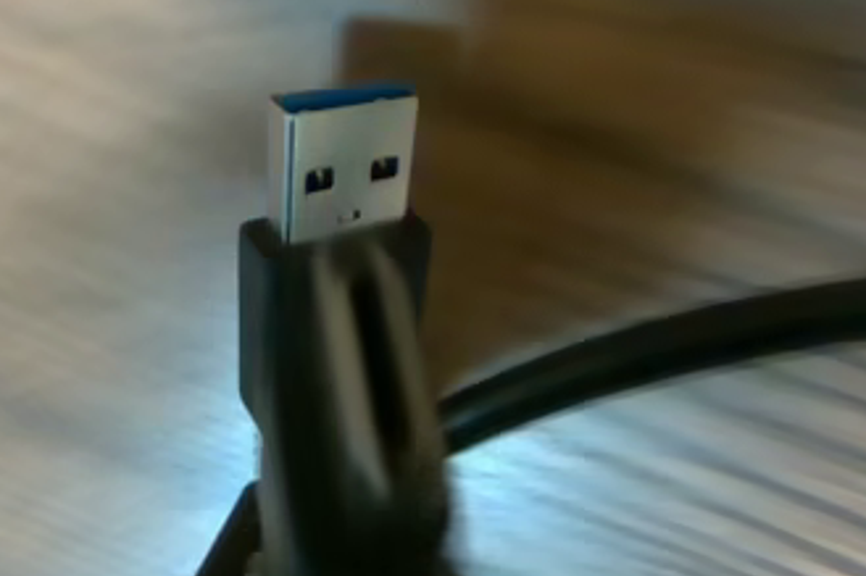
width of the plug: 1.4 centimeters
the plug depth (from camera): 8.1 centimeters
